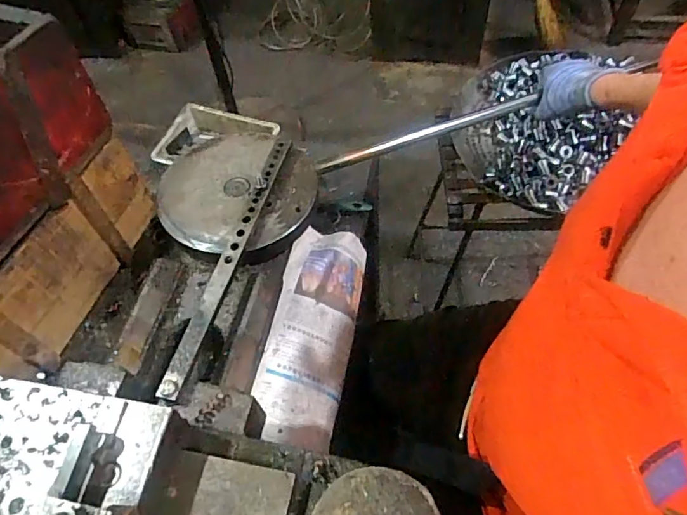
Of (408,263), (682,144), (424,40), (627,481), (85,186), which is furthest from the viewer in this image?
(424,40)

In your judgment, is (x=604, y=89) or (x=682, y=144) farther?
(x=604, y=89)

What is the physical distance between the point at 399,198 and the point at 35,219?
3.929 feet

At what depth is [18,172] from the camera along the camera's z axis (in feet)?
1.714

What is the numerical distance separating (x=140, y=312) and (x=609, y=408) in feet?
1.484

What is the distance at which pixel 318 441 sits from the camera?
578 millimetres

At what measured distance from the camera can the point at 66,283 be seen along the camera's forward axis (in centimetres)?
63.1

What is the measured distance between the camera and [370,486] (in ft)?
1.265

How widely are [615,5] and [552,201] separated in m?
1.816

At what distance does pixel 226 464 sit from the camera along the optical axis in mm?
416

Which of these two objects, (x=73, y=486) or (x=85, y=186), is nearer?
(x=73, y=486)

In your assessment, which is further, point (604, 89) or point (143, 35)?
point (143, 35)

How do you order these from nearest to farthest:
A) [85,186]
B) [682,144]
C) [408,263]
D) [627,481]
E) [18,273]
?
[682,144], [627,481], [18,273], [85,186], [408,263]

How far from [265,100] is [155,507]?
5.996 feet

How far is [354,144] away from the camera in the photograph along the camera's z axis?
1964mm

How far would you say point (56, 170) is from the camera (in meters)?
0.558

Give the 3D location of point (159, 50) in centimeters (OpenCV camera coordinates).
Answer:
(-84.9, -95.6, 230.9)

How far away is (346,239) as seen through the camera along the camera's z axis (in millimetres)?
706

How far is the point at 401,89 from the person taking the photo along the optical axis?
2.038 meters

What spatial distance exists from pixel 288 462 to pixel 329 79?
6.326ft

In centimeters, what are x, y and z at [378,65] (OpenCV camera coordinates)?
(15.0, -82.2, 214.2)

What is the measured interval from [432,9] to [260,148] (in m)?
1.686

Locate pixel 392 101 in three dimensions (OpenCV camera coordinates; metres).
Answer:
(0.196, -0.627, 2.006)
